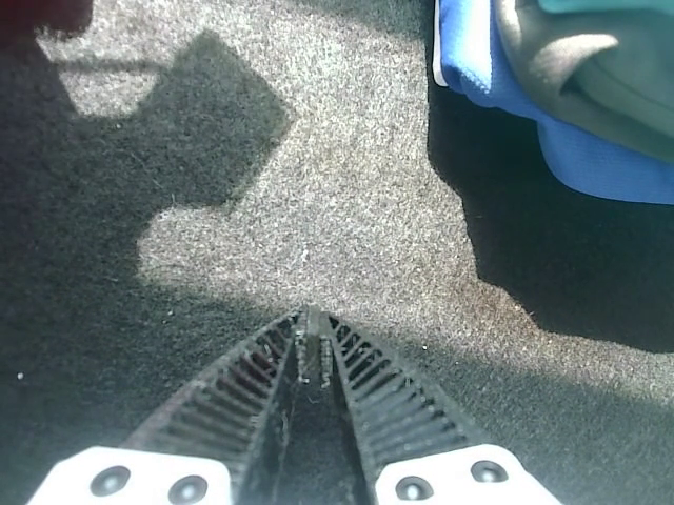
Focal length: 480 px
In this image, the depth of pixel <461, 155> is roughly 17.0 centimeters.
The camera sees pixel <222, 332> at a depth of 14.4 centimeters.
Of the two, pixel <423, 71> and pixel <225, 312>, the one nearest the camera is pixel <225, 312>.
